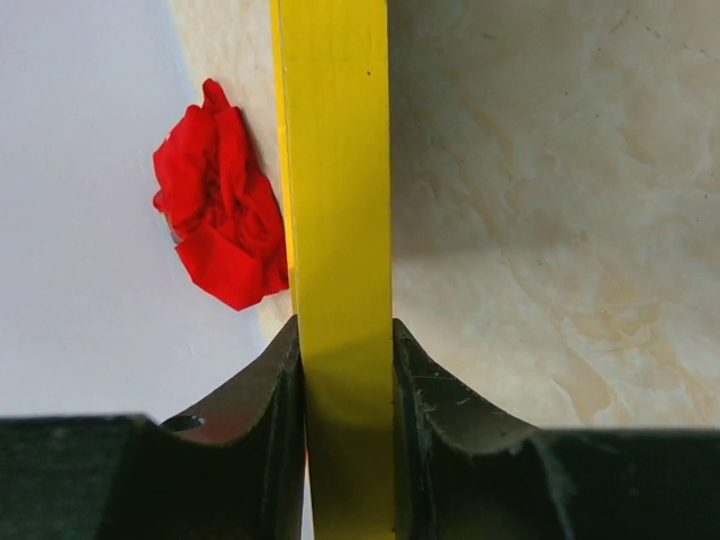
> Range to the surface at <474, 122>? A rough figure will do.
27 cm
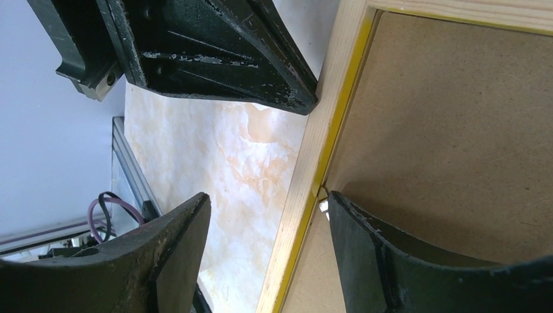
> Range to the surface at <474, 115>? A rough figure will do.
10 cm
